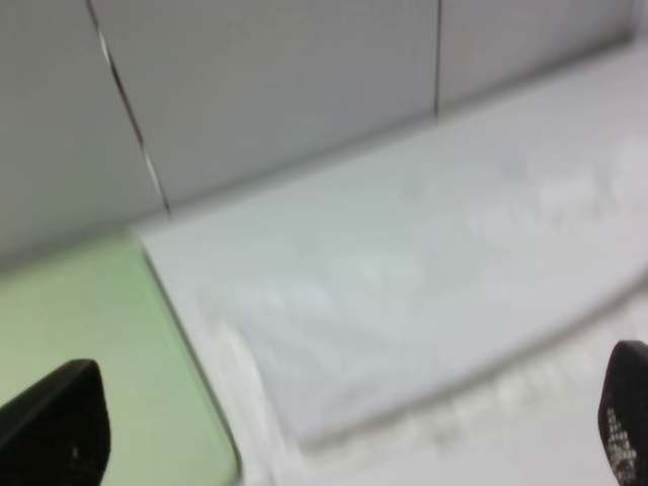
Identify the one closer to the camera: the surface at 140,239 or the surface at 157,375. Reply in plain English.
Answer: Comparing how far the surface at 140,239 and the surface at 157,375 are from the camera, the nearer is the surface at 157,375.
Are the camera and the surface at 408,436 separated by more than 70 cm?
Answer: No.
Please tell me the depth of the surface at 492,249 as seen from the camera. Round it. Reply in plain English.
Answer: By my estimate, the surface at 492,249 is 67 cm from the camera.
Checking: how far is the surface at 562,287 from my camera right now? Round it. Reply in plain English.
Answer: The scene depth at the surface at 562,287 is 63 cm.
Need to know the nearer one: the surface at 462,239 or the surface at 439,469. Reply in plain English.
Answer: Of the surface at 462,239 and the surface at 439,469, the lower depth value goes to the surface at 439,469.
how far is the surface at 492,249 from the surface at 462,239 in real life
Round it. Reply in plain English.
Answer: Measured in 3D, the distance from the surface at 462,239 to the surface at 492,249 is 4 cm.
